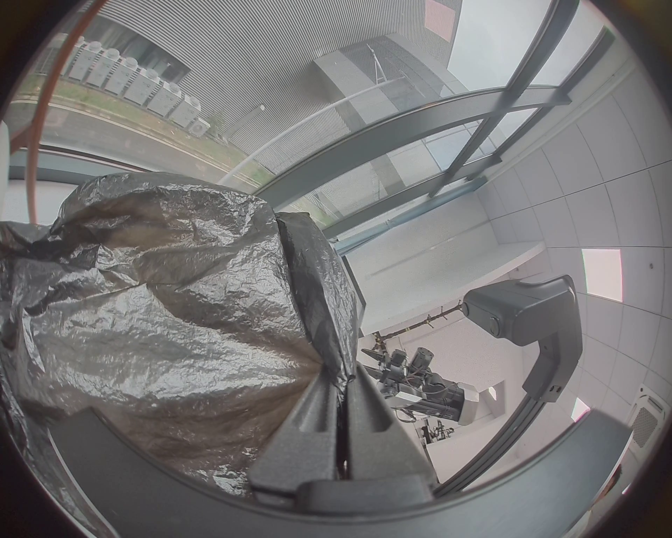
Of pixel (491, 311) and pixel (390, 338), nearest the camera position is pixel (491, 311).
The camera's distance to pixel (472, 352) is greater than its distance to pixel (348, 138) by 2.36 meters.
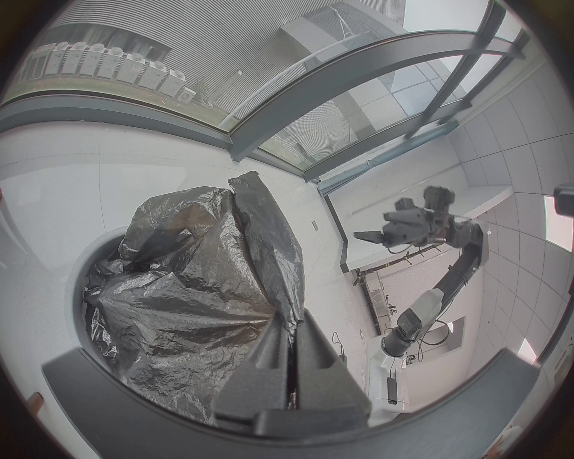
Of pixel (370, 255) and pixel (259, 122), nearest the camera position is pixel (259, 122).
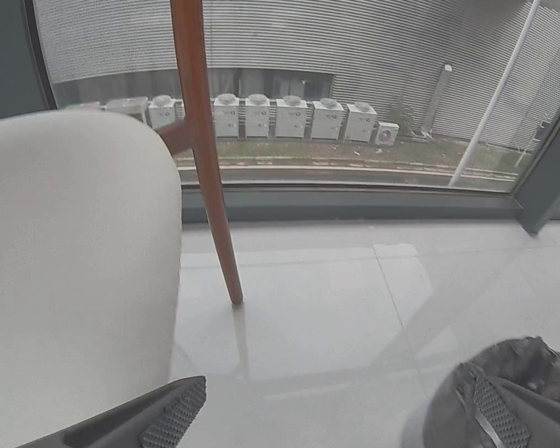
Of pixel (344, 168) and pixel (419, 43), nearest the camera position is pixel (419, 43).
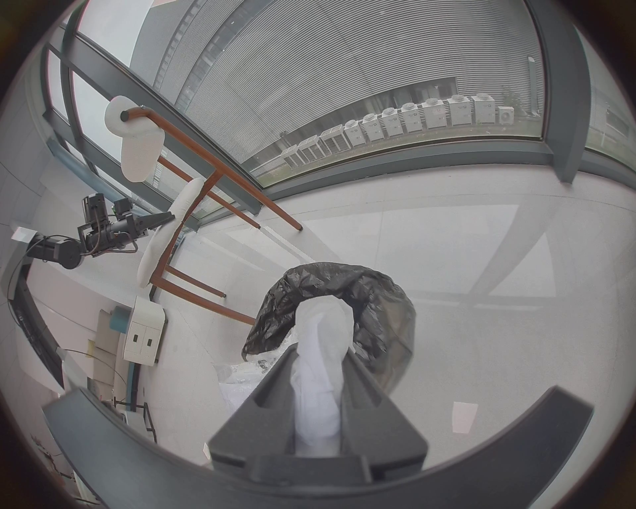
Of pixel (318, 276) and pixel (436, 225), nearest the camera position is pixel (318, 276).
